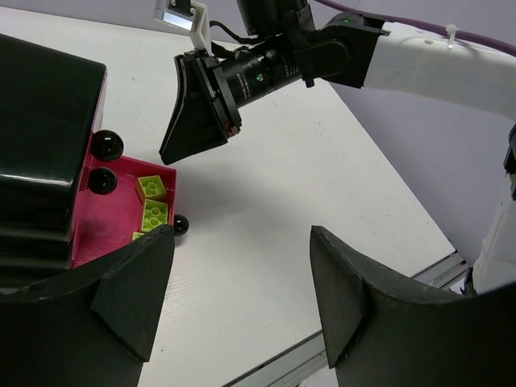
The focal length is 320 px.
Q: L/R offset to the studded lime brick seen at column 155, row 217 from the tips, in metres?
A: Left 0.124 metres.
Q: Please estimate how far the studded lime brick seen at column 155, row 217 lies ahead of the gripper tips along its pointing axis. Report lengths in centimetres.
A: 16.1 centimetres.
